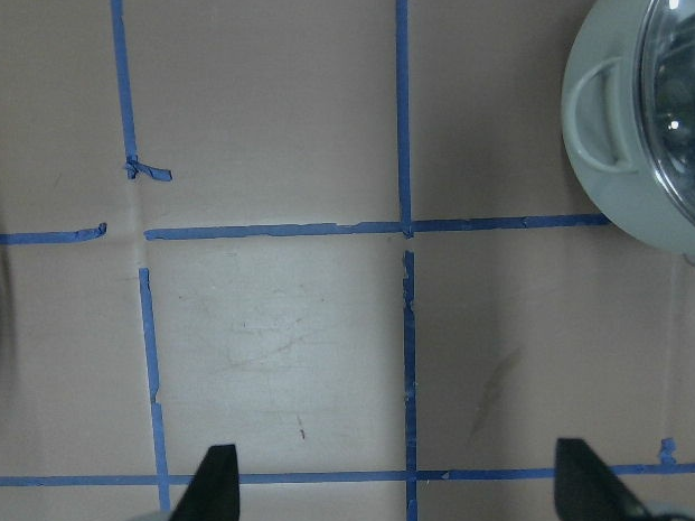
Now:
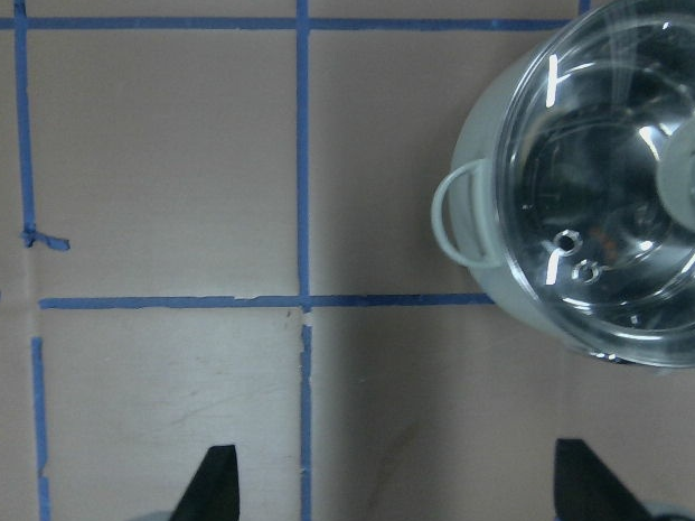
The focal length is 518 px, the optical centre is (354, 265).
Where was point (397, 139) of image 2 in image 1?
[503, 52]
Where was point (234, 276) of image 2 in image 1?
[335, 202]
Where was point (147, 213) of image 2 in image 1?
[247, 141]
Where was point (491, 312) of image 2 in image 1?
[599, 233]
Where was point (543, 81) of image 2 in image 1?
out of view
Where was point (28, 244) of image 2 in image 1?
[131, 176]
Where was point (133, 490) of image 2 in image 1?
[242, 415]
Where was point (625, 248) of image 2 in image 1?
out of view
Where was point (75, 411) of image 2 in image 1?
[184, 340]
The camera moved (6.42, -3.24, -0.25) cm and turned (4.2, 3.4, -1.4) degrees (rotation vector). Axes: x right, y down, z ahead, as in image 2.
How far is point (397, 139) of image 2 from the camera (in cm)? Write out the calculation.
In image 1: (503, 52)
Lens distortion: small
Corrected for the turn = (503, 52) rotated by (-4.2, -3.4, 1.4) degrees = (471, 101)
Shift in x = 471 - 397 = 74 px
Pixels from centre = 471 - 354 = 117 px
Depth = (focal length * move right - pixels from centre * move ahead) / shift = (518 * 6.42 - 117 * (-0.25)) / 74 = (3325.56 - (-29.25)) / 74 = 3354.81 / 74 = 45.3 cm
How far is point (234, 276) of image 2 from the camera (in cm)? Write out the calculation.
In image 1: (335, 202)
Lens distortion: small
Corrected for the turn = (335, 202) rotated by (-4.2, -3.4, 1.4) degrees = (305, 239)
Shift in x = 305 - 234 = 71 px
Pixels from centre = 305 - 354 = -49 px
Depth = (focal length * move right - pixels from centre * move ahead) / shift = (518 * 6.42 - (-49) * (-0.25)) / 71 = (3325.56 - 12.25) / 71 = 3313.31 / 71 = 46.7 cm
